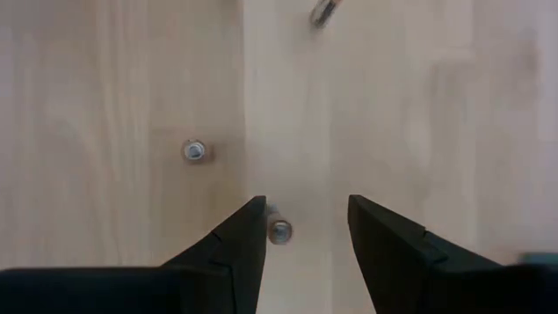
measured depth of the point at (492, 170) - 6.8 inches.
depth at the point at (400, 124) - 6.4 inches.
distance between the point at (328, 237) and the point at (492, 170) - 4.4 inches.
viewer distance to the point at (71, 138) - 5.2 inches.
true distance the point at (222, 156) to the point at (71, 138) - 2.7 inches.
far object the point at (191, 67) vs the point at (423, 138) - The point at (423, 138).
